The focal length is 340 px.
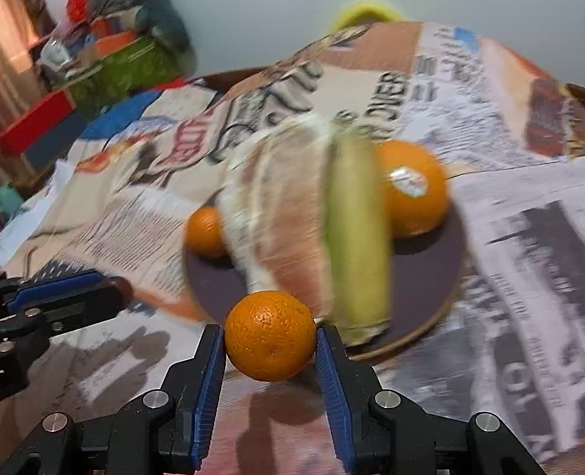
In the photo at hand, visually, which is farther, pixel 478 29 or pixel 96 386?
pixel 478 29

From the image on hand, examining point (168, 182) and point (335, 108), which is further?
point (335, 108)

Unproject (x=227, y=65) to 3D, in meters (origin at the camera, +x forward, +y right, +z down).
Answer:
(1.536, -0.312, -0.874)

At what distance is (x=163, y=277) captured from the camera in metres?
0.228

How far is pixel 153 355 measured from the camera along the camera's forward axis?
0.614 ft

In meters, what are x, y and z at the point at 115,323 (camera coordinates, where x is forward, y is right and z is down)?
(0.205, -0.122, 0.058)

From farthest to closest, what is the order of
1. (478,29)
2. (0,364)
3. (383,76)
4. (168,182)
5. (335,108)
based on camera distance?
(478,29) > (383,76) > (335,108) > (168,182) > (0,364)

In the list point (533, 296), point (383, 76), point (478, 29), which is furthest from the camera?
point (478, 29)

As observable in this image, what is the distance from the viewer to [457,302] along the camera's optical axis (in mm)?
179

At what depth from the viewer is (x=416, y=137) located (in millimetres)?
331

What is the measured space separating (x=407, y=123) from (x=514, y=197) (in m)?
0.168

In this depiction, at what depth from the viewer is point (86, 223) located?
33.7 cm

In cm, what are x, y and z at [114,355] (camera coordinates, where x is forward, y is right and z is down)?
(18.6, -11.4, 7.5)

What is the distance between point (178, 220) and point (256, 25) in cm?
142.6

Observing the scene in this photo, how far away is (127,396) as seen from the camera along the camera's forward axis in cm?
16.6

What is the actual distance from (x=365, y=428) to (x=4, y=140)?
1191 mm

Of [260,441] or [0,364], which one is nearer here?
[0,364]

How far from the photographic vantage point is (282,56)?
1.415m

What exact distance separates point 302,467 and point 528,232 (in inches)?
8.41

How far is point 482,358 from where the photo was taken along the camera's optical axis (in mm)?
150

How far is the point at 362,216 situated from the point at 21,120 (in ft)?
3.640

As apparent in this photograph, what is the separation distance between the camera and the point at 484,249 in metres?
0.202

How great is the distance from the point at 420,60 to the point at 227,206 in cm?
43.0
